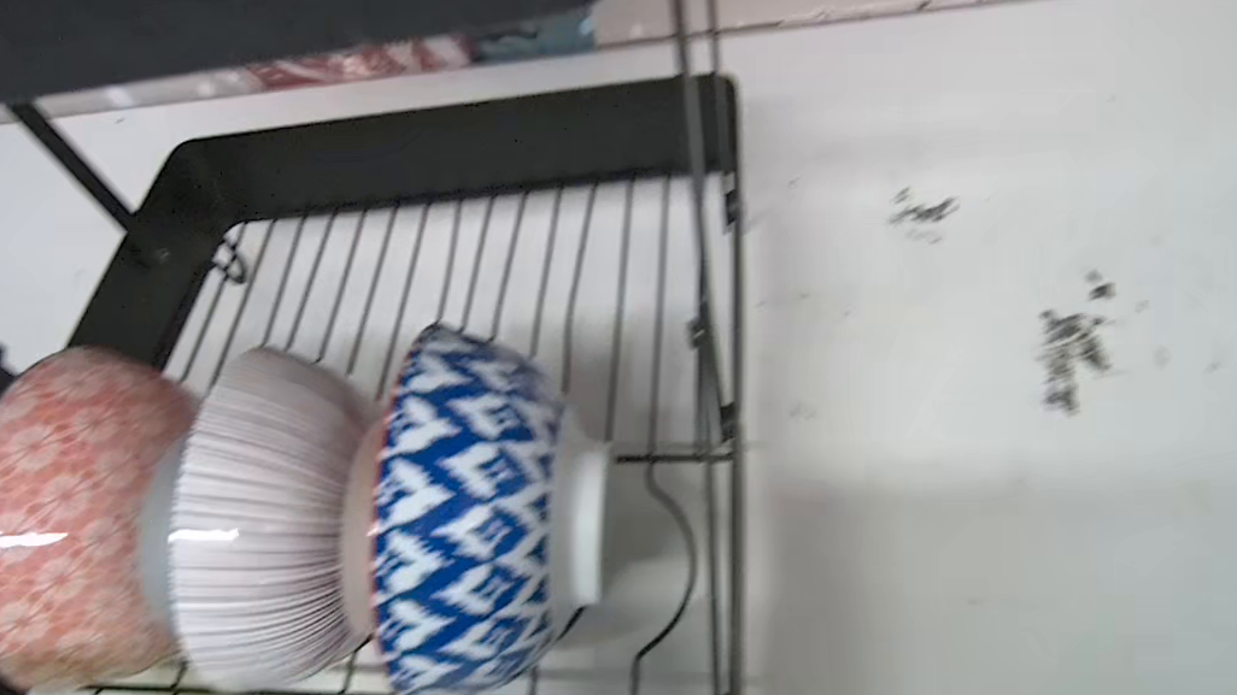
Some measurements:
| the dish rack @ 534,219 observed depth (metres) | 0.404 |
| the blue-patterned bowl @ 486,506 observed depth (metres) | 0.217 |
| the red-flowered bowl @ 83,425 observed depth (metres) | 0.259 |
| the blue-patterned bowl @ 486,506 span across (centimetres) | 6.7 |
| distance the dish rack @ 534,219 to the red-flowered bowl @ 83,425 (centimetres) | 22.2 |
